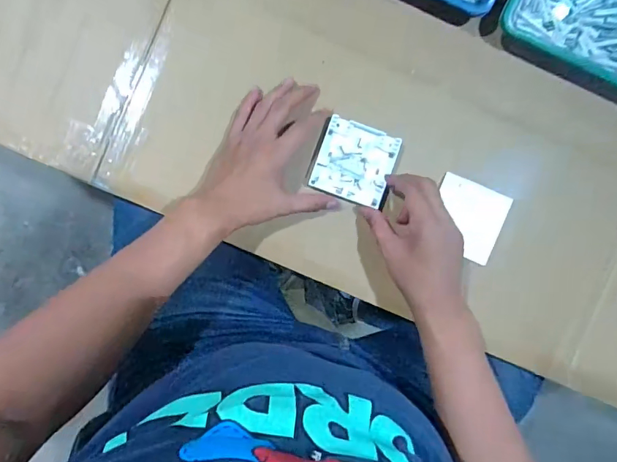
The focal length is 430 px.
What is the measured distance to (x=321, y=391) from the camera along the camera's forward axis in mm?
304

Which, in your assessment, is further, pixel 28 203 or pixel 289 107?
pixel 28 203

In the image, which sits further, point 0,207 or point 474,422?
point 0,207

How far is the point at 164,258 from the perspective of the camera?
1.356 ft

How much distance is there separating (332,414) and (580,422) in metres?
0.45

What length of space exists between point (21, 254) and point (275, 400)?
1.23 m

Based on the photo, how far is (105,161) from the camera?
501mm

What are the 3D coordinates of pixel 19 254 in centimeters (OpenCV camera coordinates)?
(-81.4, 6.7, 122.3)

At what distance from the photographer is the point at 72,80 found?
50.4cm

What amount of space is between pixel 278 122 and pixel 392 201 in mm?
163

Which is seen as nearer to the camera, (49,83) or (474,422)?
(474,422)

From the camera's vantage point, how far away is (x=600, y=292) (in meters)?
0.54

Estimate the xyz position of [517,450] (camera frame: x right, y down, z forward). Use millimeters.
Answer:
(186, 195, 386)

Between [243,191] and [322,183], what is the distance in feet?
0.32

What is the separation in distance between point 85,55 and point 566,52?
55.8 centimetres

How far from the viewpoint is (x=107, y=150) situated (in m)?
0.50

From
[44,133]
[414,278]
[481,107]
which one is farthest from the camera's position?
[481,107]

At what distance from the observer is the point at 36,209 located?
1228 mm

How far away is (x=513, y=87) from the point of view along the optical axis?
516mm

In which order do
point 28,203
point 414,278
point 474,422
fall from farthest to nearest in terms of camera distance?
point 28,203
point 414,278
point 474,422

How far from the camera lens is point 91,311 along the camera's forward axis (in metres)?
0.36

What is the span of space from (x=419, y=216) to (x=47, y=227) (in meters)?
1.16

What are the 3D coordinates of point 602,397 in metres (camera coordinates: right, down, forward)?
(0.366, 0.207, 0.541)
